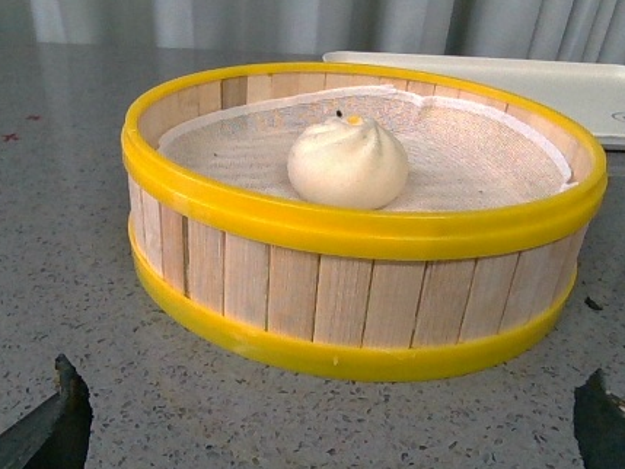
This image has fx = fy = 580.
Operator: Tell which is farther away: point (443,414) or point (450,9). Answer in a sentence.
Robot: Point (450,9) sits farther back.
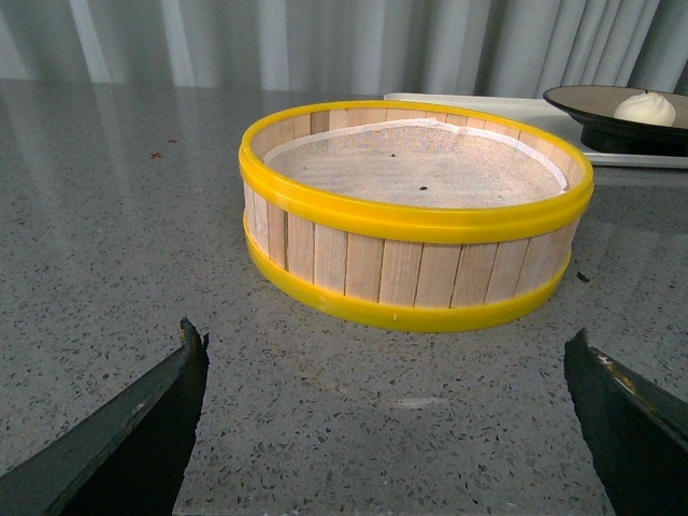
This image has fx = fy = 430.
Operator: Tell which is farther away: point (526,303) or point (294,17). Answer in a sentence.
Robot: Point (294,17) sits farther back.
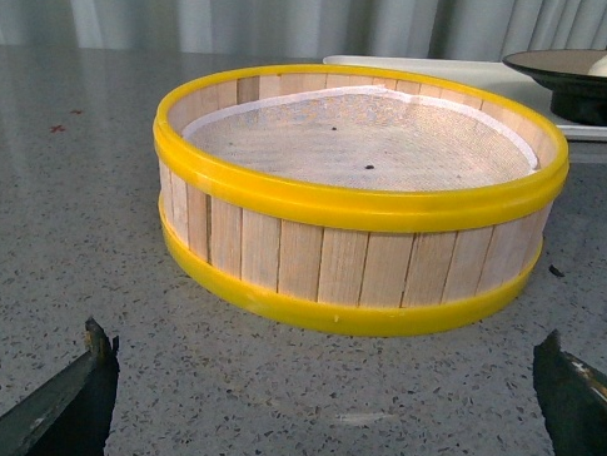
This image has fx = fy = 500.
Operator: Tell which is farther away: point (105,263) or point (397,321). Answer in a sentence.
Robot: Point (105,263) sits farther back.
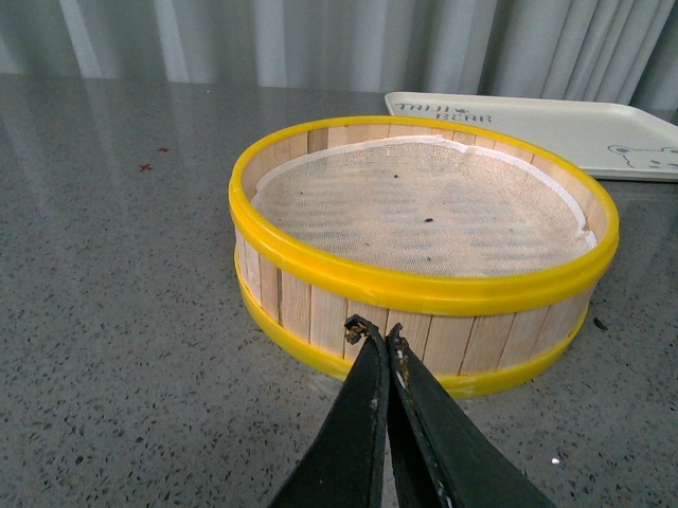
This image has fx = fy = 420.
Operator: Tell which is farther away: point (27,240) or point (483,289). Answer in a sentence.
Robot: Point (27,240) sits farther back.
